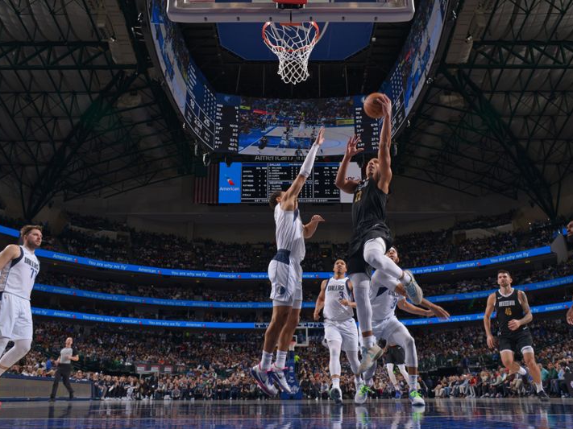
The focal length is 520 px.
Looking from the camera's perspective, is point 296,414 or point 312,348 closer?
point 296,414

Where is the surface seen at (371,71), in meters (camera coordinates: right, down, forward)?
(4.46, -7.56, 27.37)

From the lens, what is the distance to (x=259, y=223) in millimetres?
40089

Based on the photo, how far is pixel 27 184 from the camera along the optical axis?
3344cm

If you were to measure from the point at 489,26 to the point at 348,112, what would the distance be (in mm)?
6867

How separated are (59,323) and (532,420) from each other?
3446 cm

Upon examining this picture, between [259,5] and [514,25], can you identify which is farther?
[514,25]

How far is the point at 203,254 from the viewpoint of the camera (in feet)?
123

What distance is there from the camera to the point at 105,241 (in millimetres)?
35992

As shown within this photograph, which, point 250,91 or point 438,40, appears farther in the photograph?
point 250,91

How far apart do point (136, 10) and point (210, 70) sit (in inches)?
415

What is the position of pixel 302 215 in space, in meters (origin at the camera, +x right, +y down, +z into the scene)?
(1.10, 0.06, 35.43)

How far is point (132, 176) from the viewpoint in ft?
113

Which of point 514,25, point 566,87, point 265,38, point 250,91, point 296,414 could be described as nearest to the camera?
point 296,414

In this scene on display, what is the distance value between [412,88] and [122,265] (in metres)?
22.0

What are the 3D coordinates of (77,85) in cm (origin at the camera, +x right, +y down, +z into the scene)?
(-992, -613, 2485)

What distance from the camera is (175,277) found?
35998mm

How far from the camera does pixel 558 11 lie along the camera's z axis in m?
20.0

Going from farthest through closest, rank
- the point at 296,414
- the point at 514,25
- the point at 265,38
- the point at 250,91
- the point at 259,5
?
1. the point at 250,91
2. the point at 514,25
3. the point at 265,38
4. the point at 259,5
5. the point at 296,414

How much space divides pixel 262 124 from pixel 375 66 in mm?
7140

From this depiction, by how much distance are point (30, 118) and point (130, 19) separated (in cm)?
1328

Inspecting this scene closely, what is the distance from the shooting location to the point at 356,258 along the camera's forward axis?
566cm

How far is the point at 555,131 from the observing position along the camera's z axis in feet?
92.0
